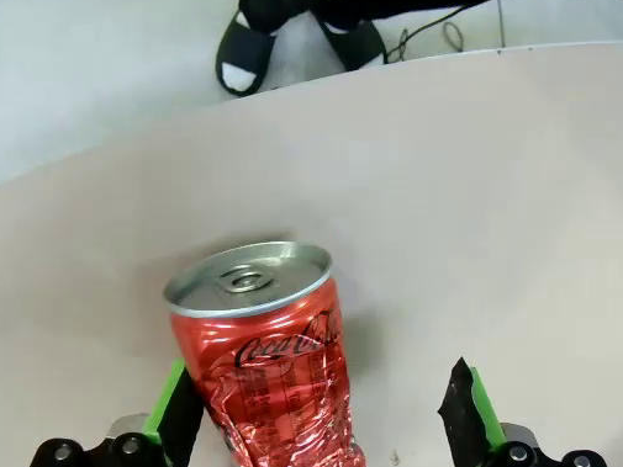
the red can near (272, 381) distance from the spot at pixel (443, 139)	10.7 centimeters
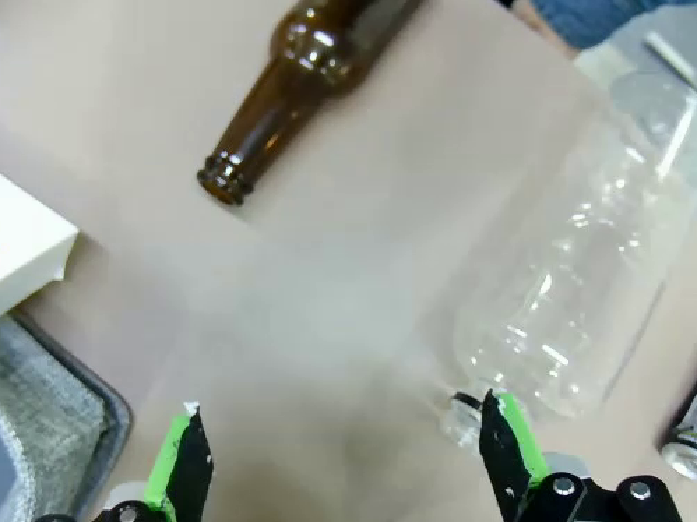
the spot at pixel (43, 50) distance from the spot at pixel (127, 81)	5.5 centimeters
